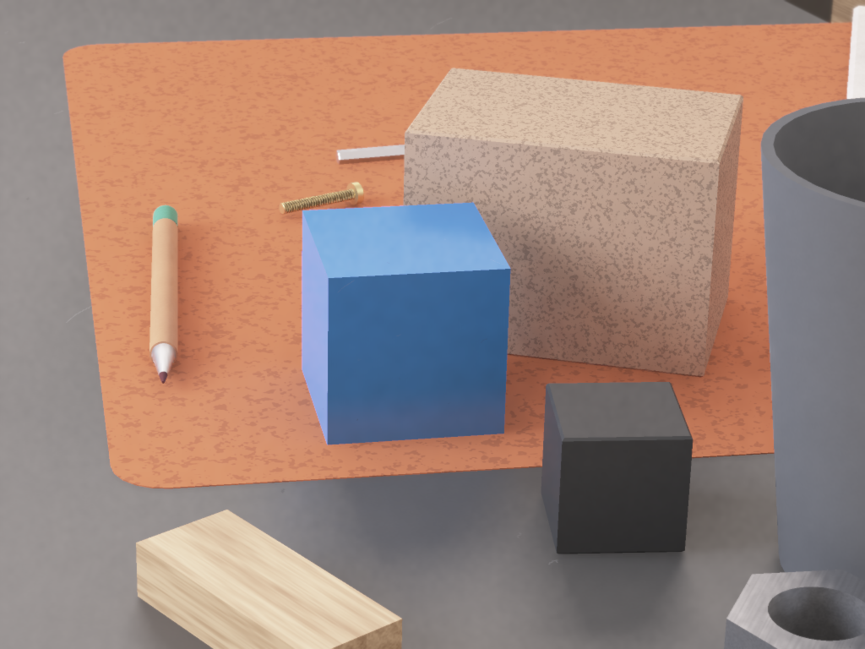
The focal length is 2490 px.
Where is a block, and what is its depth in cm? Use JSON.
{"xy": [404, 323], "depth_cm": 67.6}
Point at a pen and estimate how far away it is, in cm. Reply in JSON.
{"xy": [164, 291], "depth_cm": 76.1}
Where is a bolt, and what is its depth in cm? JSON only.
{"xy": [325, 199], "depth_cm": 84.6}
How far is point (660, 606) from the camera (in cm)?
61.2
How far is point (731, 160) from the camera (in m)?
0.744
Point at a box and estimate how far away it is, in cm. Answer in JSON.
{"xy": [591, 209], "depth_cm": 71.9}
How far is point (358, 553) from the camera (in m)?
0.632
